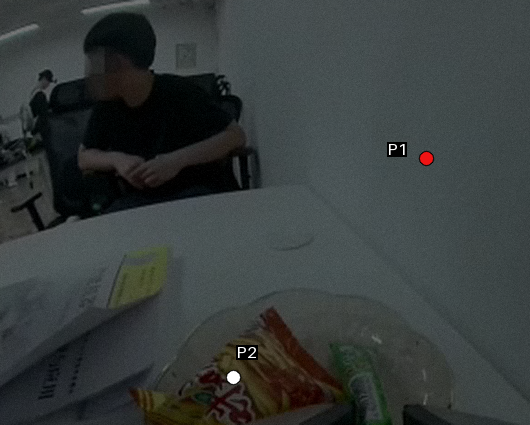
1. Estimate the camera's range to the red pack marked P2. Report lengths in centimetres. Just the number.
11.4
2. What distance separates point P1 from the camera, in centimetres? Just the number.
19.3
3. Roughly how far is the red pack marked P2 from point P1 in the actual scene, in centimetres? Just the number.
20.0
